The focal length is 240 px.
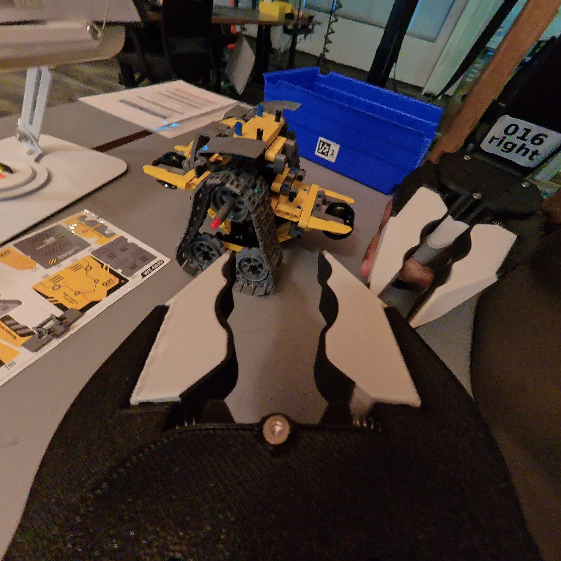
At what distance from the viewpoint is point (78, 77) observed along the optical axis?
2411 millimetres

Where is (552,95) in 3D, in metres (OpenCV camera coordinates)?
(0.157, -0.107, 0.136)

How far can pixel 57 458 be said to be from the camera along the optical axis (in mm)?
51

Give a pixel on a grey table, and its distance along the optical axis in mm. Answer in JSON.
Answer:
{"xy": [137, 197], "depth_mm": 298}

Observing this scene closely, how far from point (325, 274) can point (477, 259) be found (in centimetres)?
9.9

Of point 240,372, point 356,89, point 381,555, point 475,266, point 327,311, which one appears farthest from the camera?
point 356,89

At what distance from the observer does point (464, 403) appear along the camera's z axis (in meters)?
0.061

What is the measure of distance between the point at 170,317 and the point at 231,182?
0.106 meters

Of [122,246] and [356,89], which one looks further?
[356,89]

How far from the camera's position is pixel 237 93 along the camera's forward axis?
2.914 metres

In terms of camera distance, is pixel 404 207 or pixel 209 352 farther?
pixel 404 207

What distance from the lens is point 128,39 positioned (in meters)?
1.622

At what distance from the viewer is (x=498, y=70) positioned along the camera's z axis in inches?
71.20

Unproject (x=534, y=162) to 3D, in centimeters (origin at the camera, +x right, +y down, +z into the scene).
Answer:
(17.9, -8.4, 16.6)

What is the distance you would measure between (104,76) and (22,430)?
3786 mm

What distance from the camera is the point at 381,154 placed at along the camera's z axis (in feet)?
1.233

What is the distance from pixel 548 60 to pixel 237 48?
338.9cm

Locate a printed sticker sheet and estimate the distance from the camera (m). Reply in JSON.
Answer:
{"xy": [69, 279], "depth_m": 0.212}

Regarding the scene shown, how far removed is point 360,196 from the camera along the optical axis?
0.396 metres

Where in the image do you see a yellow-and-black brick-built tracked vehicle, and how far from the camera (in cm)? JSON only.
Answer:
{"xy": [245, 194], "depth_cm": 16.3}

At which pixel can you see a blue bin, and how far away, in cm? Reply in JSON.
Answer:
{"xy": [364, 128], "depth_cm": 36.3}
